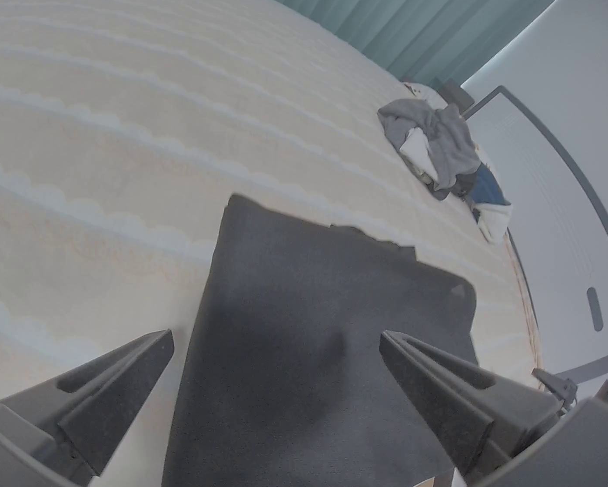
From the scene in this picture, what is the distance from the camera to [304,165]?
226 mm

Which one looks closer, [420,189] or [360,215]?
[360,215]

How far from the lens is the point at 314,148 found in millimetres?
251

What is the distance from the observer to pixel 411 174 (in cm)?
39.6

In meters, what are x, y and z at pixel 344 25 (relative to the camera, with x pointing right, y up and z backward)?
(0.290, 1.281, -0.996)

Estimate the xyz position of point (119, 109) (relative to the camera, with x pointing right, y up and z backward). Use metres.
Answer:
(-0.150, 0.110, -0.130)

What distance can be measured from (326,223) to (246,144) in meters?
0.104

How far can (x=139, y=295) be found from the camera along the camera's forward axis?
103mm

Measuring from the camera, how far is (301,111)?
27.3cm

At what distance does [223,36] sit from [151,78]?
20.7 cm

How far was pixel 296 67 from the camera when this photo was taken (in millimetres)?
343

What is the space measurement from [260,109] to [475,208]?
2.117ft

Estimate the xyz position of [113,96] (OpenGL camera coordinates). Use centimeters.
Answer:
(-16.2, 12.7, -12.9)

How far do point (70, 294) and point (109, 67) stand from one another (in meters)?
0.222

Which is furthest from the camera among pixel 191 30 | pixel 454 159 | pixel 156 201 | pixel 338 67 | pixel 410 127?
pixel 338 67

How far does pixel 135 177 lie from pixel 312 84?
0.344 m

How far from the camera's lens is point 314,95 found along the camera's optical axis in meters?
0.324

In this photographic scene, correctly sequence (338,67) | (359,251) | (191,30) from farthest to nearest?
(338,67), (191,30), (359,251)

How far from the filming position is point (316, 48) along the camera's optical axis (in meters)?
0.496

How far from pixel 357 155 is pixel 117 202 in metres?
0.286

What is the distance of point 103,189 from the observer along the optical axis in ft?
0.353

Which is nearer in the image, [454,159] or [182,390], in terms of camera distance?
[182,390]
